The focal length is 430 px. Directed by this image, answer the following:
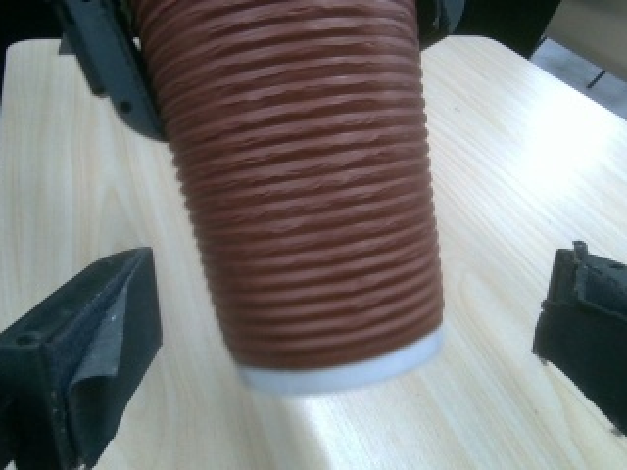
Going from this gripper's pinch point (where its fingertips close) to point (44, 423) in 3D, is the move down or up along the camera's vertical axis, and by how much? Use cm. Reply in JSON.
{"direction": "down", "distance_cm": 1.8}

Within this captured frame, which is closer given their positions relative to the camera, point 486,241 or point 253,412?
point 253,412

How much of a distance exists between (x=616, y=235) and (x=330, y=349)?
1.031 feet

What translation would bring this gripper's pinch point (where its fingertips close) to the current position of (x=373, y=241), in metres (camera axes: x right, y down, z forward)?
(0.006, -0.005, -0.019)

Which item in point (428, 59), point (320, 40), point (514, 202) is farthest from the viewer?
point (428, 59)

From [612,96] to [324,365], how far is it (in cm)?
227.0

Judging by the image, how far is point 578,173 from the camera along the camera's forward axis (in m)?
0.374

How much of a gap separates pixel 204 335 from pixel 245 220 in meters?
0.131

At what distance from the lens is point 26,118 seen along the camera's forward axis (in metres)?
0.309

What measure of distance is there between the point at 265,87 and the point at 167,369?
0.150 metres

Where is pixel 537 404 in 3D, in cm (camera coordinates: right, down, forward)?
(11.0, 8.3, 20.8)

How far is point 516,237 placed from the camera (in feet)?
0.978

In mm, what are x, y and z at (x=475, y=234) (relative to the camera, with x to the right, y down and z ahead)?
(111, -1, 293)

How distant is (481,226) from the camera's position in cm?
30.1

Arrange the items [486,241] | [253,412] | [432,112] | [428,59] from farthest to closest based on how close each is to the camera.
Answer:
[428,59] → [432,112] → [486,241] → [253,412]

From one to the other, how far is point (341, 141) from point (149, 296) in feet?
0.160

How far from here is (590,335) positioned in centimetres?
7.1

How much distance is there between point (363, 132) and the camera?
9.1 cm

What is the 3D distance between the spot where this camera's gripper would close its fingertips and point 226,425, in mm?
109

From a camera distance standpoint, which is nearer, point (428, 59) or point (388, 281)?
point (388, 281)

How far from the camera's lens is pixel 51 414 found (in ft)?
0.176

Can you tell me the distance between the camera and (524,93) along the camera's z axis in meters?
0.482

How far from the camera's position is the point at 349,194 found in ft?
0.299

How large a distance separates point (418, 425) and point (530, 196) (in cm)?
22.2

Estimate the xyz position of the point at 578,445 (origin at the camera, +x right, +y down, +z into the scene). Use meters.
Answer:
(0.123, 0.097, 0.197)

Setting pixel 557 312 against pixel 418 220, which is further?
pixel 418 220

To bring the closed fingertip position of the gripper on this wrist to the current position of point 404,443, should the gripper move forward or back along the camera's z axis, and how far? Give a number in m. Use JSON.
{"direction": "forward", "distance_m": 0.073}
